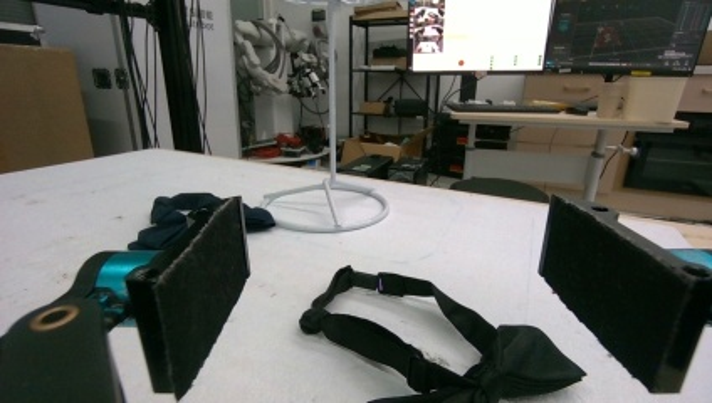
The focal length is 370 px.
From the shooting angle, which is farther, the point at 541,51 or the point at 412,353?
the point at 541,51

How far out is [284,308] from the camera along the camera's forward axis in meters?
0.223

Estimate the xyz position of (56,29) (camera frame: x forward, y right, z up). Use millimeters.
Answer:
(2037, -1684, 972)

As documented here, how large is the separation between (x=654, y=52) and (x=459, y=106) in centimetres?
76.9

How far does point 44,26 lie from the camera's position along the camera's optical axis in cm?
205.4

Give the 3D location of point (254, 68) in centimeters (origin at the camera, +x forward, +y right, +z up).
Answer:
(282.0, -78.3, 104.0)

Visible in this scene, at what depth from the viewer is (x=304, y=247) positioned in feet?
0.991

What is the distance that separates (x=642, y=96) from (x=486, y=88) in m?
1.789

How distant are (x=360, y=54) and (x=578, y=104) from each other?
223.6cm

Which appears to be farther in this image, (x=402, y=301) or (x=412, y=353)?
(x=402, y=301)

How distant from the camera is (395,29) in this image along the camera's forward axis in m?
3.148

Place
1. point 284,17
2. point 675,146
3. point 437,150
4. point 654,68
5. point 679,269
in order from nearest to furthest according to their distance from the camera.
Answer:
point 679,269, point 654,68, point 675,146, point 437,150, point 284,17

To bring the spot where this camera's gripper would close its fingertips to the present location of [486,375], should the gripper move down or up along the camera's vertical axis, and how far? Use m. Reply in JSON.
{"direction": "down", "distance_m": 0.065}

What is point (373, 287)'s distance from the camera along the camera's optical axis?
0.775 ft

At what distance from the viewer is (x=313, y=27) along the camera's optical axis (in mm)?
3184

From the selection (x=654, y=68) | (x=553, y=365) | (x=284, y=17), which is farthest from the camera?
(x=284, y=17)

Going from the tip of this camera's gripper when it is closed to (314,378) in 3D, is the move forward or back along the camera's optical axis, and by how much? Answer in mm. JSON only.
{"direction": "forward", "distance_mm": 60}

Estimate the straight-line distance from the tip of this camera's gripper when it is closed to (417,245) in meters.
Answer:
0.201

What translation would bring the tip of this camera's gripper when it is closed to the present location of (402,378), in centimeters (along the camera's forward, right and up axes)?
(6.0, 1.3, -7.6)

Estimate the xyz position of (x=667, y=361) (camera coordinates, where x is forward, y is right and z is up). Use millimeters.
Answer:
(63, 55, -28)

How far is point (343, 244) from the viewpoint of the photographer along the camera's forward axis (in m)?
0.307

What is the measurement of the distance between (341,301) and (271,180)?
0.293m

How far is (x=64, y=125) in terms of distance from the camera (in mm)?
1743

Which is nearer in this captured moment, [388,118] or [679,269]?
[679,269]

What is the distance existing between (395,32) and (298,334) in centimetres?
335.7

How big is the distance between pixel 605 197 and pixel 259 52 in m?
2.682

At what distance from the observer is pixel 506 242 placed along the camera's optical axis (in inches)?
12.42
